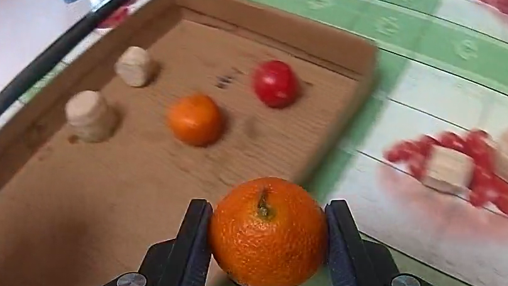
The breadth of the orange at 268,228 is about 3.3 centimeters.
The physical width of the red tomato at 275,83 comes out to 2.9 centimeters.
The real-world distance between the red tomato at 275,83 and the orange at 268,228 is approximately 15.3 centimeters.
